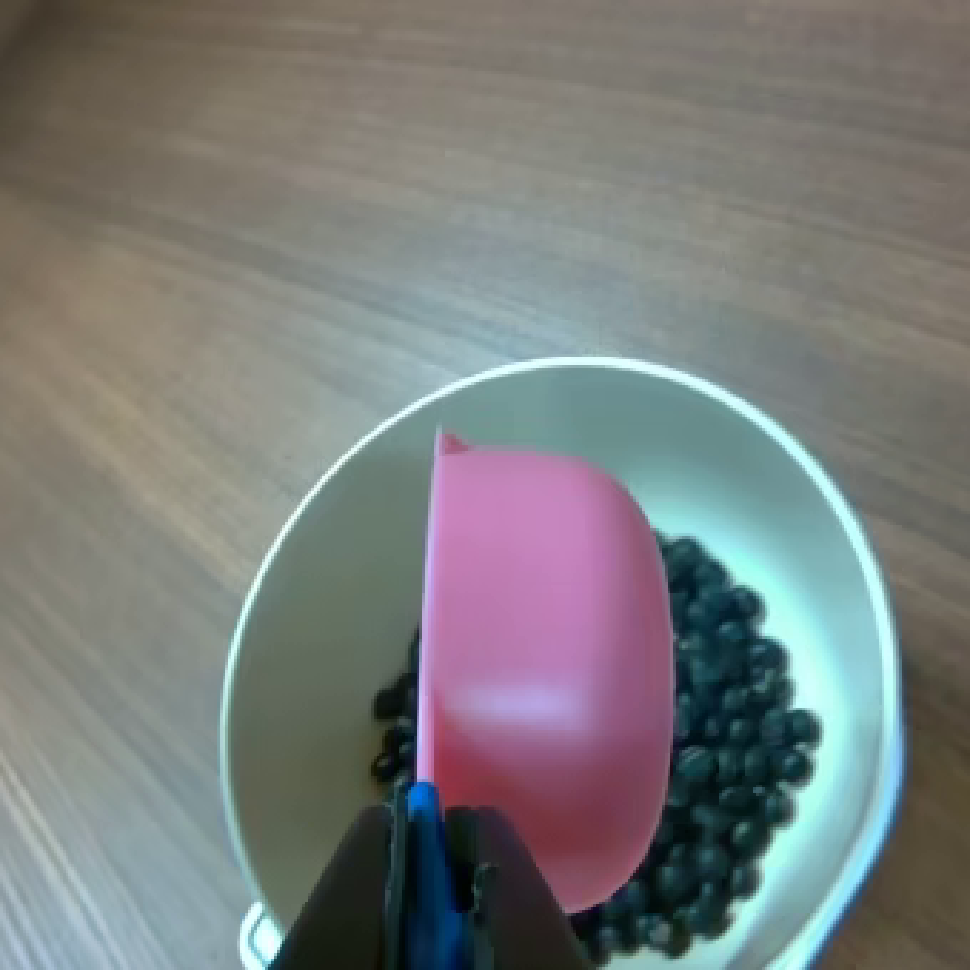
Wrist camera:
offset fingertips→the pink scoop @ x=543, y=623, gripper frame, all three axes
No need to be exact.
1 centimeter right, 1 centimeter up, 3 centimeters forward
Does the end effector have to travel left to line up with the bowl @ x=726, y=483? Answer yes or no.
No
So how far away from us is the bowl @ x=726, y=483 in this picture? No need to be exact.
24 centimeters
